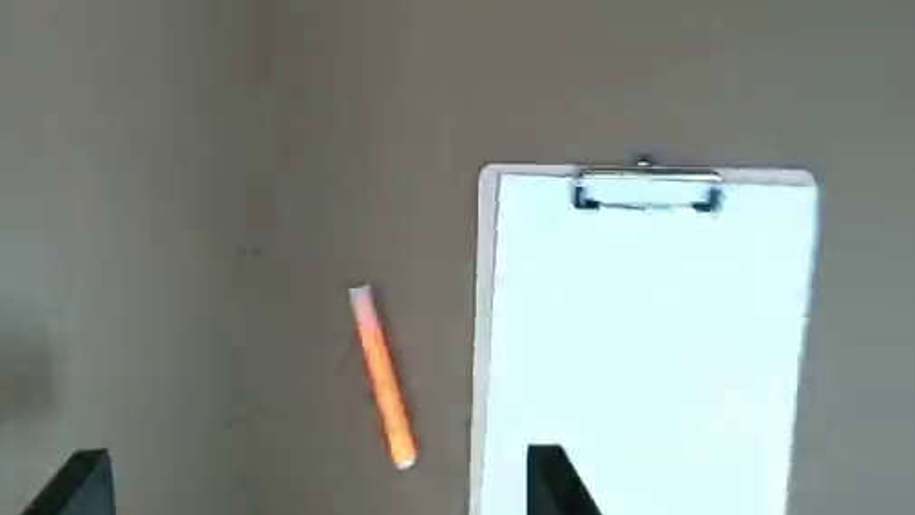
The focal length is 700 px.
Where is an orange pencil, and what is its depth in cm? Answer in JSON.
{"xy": [395, 427], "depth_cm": 49.5}
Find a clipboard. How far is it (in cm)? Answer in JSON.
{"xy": [642, 291], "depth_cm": 47.9}
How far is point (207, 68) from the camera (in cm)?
48.7
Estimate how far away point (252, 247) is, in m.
0.498
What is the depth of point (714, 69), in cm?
46.5
